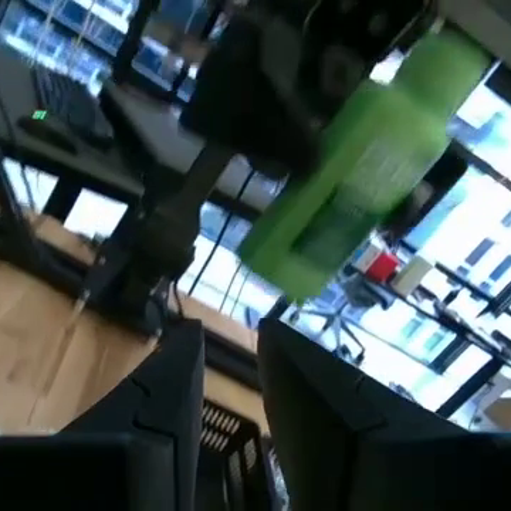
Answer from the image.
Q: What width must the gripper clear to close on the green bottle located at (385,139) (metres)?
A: ~0.036 metres.
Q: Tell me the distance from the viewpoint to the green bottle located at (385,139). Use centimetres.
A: ~14.6 centimetres.
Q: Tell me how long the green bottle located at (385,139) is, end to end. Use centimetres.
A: ~9.9 centimetres.
